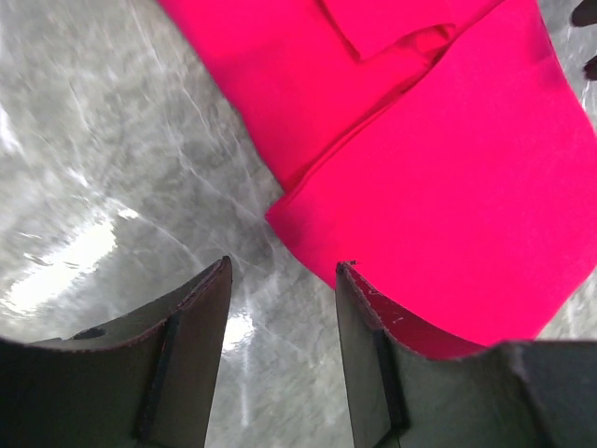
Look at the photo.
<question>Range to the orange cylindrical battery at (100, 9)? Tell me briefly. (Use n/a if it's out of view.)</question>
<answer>n/a</answer>
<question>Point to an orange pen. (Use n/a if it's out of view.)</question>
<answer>n/a</answer>
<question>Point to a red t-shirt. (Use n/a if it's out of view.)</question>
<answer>(448, 168)</answer>
